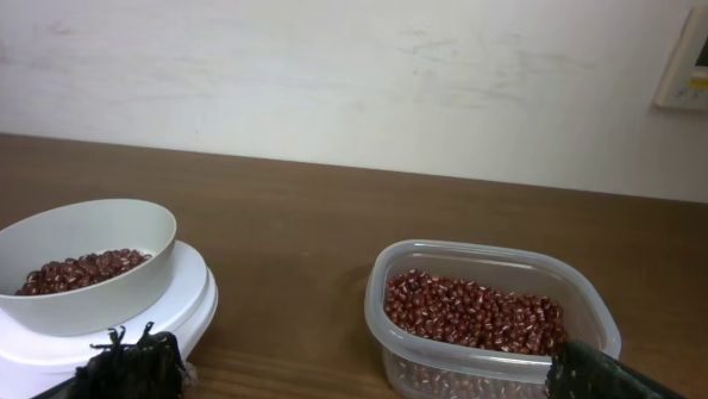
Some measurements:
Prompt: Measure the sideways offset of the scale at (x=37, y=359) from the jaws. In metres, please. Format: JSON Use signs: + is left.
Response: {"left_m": 0.213}

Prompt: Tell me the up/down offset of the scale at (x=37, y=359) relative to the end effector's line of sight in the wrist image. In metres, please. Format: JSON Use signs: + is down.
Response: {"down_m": 0.114}

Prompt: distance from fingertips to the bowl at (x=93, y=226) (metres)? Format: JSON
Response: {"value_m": 0.318}

